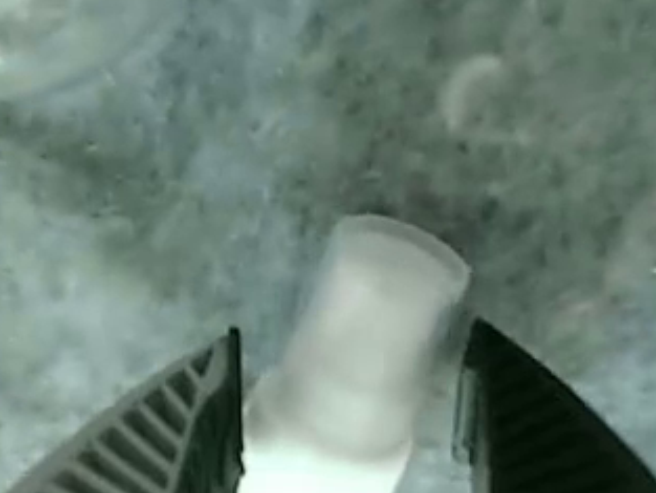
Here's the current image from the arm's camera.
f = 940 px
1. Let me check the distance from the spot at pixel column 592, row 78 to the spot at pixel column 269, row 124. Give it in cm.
4 cm
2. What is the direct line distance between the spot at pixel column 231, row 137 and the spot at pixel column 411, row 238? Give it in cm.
3 cm
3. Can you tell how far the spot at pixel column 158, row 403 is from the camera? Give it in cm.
11 cm
